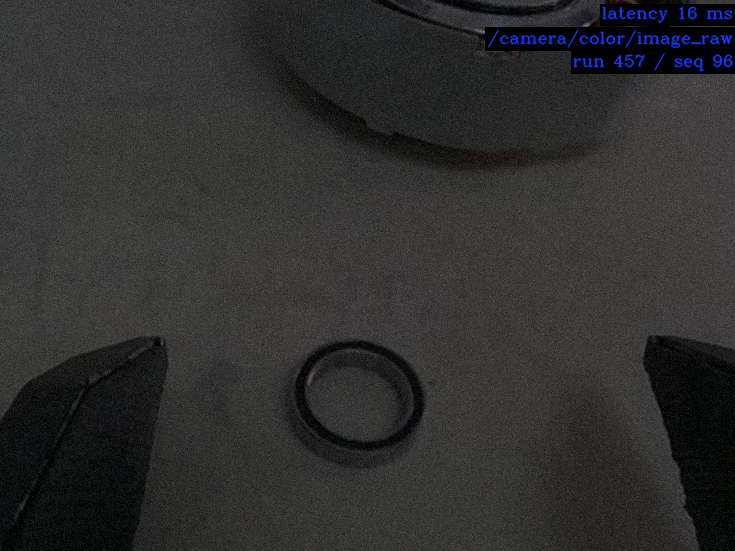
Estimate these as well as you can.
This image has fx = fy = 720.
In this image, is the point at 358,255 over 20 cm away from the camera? no
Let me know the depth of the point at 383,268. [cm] 12.6
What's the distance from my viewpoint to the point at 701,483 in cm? 8.8
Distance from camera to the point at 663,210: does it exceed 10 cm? yes
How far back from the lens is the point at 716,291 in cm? 13.5
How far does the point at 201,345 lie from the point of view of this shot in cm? 10.9
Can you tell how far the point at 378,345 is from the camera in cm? 11.2
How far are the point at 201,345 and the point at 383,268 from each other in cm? 3.5
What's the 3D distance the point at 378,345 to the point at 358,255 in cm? 2.1
